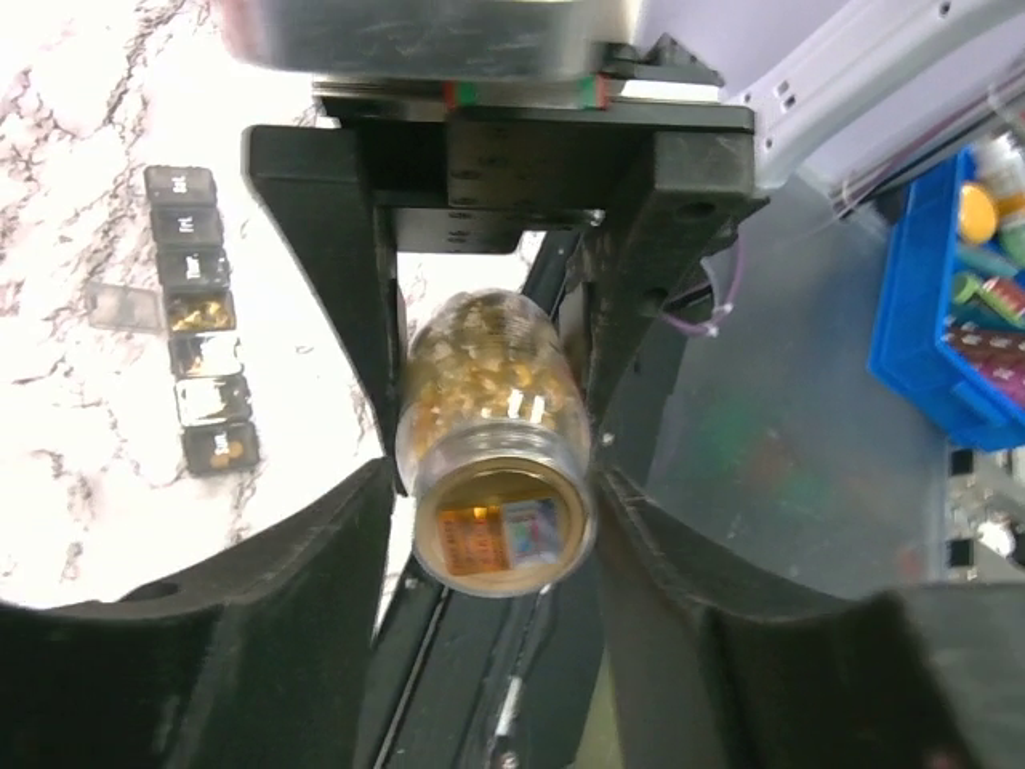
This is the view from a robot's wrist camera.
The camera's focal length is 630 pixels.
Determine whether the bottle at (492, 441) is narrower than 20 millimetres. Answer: No.
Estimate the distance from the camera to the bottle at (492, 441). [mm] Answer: 132
